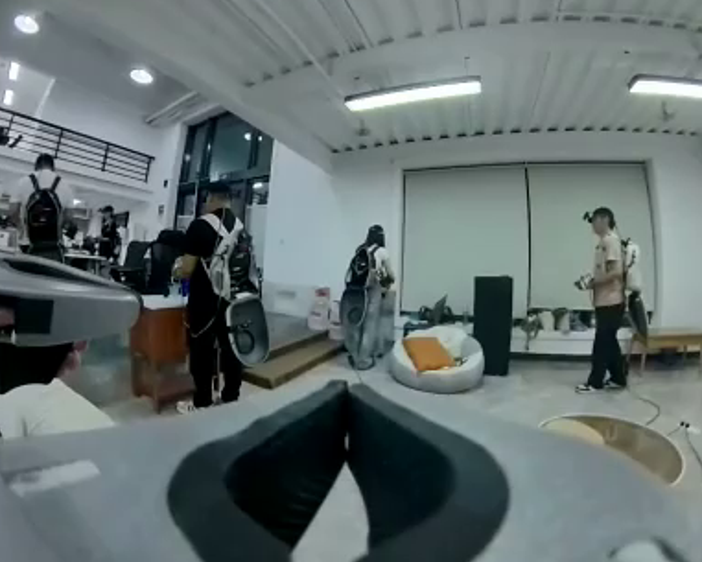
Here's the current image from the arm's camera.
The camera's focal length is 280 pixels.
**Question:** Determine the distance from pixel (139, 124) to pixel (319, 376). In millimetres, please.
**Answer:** They're about 8356 mm apart.

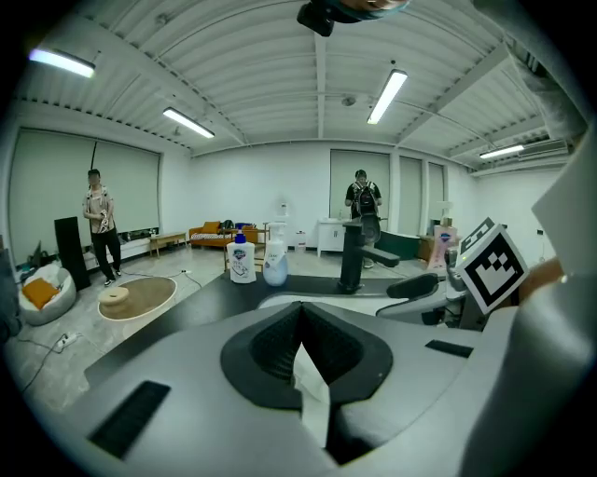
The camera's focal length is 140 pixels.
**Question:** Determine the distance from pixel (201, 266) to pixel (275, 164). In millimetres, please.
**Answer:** They're about 2825 mm apart.

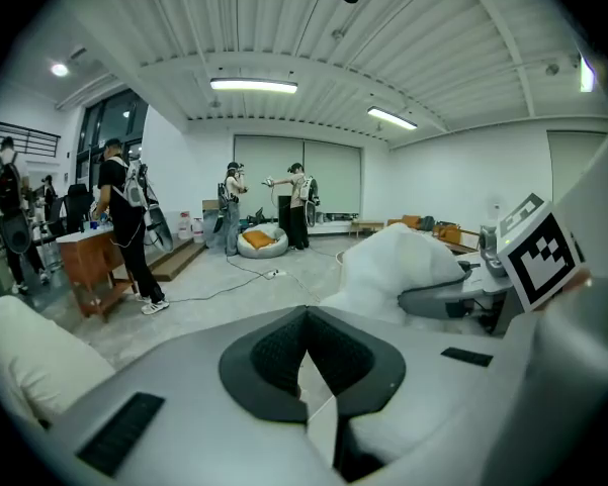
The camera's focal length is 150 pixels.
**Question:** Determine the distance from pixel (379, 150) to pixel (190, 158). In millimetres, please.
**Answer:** They're about 5167 mm apart.

